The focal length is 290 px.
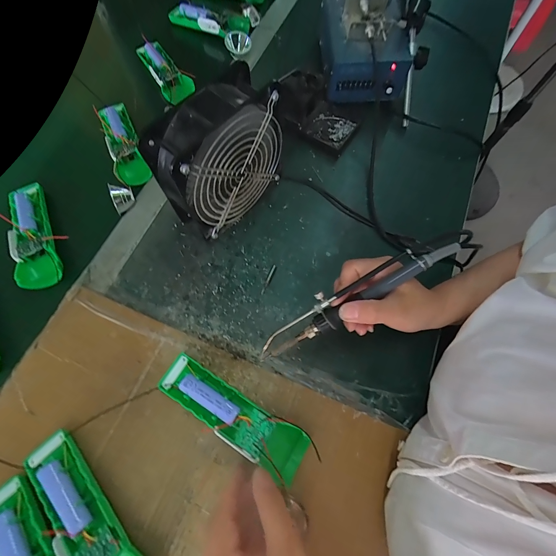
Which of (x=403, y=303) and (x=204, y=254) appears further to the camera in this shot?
(x=204, y=254)

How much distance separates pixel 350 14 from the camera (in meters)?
0.340

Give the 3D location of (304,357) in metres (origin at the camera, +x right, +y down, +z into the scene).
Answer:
(0.031, 0.091, 0.333)

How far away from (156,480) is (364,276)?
283 mm

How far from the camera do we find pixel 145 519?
27.1 centimetres

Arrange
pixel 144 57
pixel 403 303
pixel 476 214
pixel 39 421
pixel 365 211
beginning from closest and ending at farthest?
1. pixel 403 303
2. pixel 39 421
3. pixel 365 211
4. pixel 144 57
5. pixel 476 214

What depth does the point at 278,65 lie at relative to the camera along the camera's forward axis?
1.562ft

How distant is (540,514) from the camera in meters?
0.154

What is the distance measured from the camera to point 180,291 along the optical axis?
1.174ft

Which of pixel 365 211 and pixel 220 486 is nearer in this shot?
pixel 220 486

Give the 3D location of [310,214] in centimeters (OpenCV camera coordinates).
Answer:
(4.3, -8.6, 39.2)

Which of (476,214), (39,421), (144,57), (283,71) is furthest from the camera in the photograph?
(476,214)

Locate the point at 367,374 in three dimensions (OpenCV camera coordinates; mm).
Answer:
(101, 109, 328)

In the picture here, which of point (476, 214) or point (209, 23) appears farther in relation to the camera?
point (476, 214)

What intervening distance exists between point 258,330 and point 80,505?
22.1 centimetres

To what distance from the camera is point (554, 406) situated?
0.169 meters

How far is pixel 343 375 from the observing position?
32.7cm

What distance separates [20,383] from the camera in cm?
30.9

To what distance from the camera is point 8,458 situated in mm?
284

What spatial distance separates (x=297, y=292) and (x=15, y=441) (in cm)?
33.0

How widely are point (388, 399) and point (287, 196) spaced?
0.282 m

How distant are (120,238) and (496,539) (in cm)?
44.2

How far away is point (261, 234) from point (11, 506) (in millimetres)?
362
